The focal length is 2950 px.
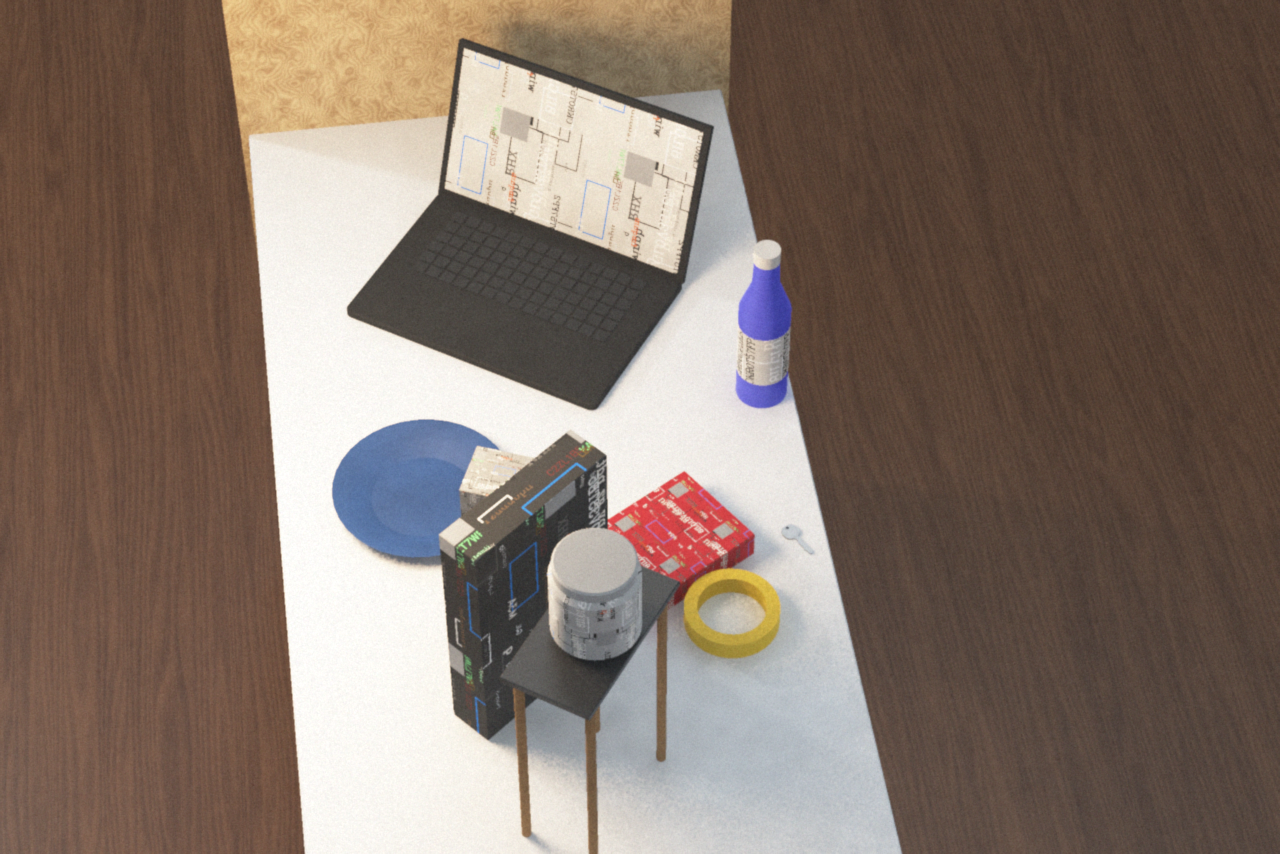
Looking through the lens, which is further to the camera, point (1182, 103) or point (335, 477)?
point (1182, 103)

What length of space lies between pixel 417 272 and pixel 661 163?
12.84 inches

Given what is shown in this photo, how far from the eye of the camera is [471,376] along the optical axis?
11.346 ft

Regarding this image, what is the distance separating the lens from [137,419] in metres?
4.431

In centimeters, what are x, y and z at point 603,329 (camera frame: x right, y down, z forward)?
(-4.3, -11.5, 349.2)

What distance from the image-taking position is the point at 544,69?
3505 millimetres

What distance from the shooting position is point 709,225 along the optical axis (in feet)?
11.889

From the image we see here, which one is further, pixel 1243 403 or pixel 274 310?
pixel 1243 403

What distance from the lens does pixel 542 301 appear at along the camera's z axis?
352.1 cm

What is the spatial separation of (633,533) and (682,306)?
0.384 m

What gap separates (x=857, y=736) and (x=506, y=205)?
2.844 ft

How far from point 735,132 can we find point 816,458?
71.4 centimetres

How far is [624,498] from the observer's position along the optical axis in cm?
333.5

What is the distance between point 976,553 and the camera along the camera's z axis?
167.66 inches

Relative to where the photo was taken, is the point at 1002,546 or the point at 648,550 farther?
the point at 1002,546

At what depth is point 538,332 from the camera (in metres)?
3.489

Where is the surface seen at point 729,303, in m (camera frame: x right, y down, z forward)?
(0.107, -0.148, 3.536)

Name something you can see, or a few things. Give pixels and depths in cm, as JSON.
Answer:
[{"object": "box", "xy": [512, 570], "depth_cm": 295.5}]
